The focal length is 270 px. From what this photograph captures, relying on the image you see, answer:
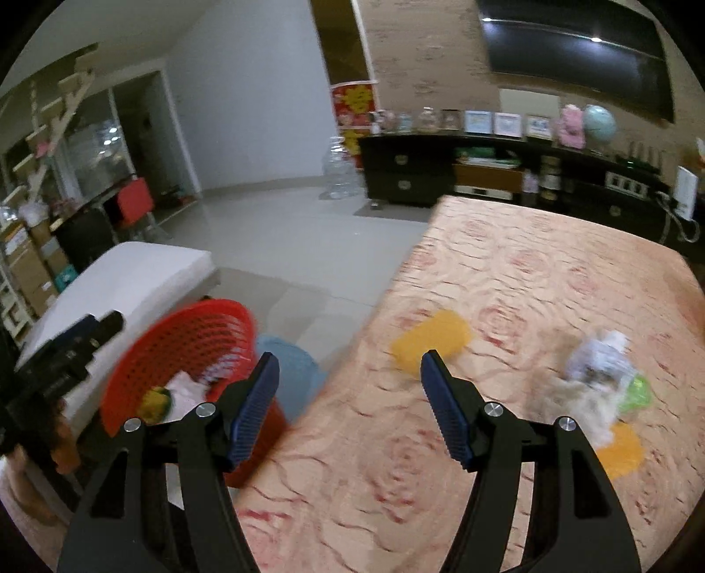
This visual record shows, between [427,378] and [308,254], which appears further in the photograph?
[308,254]

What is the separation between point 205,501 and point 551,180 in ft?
5.191

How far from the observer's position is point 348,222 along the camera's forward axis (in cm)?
150.4

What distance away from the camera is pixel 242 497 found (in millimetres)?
171

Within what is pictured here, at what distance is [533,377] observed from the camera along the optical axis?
21.2cm

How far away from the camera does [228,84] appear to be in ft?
6.186

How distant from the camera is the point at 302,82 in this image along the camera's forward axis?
161.2cm

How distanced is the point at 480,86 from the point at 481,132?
18.28 inches

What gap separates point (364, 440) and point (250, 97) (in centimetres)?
269.5

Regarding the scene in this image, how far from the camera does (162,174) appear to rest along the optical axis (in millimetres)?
3317

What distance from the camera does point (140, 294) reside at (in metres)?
0.438

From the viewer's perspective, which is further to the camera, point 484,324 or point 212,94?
point 212,94

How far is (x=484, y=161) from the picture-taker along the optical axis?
1.110 m

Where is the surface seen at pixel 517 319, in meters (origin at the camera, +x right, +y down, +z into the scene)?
(0.195, 0.033, 0.272)

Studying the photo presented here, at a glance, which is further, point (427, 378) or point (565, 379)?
point (565, 379)

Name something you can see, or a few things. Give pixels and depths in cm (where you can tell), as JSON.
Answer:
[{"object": "crumpled paper wad", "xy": [595, 366]}, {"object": "yellow sponge block", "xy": [432, 342], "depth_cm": 25.3}, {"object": "red mesh basket", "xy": [176, 344]}]

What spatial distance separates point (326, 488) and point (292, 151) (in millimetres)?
2418

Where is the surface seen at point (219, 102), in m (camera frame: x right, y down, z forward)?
(-1.356, -1.941, 2.075)
